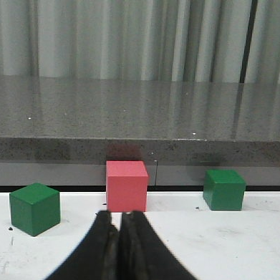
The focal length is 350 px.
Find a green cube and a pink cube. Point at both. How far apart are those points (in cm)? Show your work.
Green cube: pixel (224, 189), depth: about 53.6 cm
Pink cube: pixel (125, 185), depth: about 51.4 cm
Difference in the image plane: about 15.1 cm
Depth difference = 53.6 - 51.4 = 2.2 cm
Distance = sqrt(difference in the image plane^2 + depth difference^2) = sqrt(15.1^2 + 2.2^2) = 15.3 cm
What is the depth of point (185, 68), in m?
1.208
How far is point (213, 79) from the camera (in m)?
1.241
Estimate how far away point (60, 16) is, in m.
1.077
